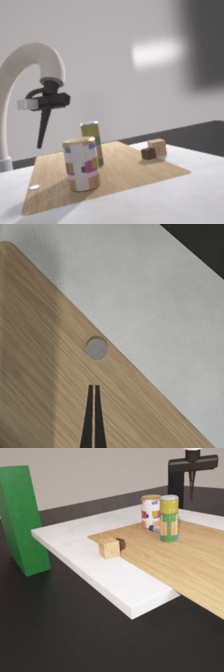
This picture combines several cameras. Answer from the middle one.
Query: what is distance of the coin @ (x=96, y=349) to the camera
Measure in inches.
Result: ~7.5 inches
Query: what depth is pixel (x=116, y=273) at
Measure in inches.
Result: ~8.2 inches
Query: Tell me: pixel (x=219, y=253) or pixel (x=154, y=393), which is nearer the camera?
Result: pixel (x=154, y=393)
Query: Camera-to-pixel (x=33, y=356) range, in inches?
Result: ~7.2 inches
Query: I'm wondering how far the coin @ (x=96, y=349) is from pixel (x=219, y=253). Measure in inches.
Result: ~43.1 inches
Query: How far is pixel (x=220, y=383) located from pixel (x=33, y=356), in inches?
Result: ~7.7 inches
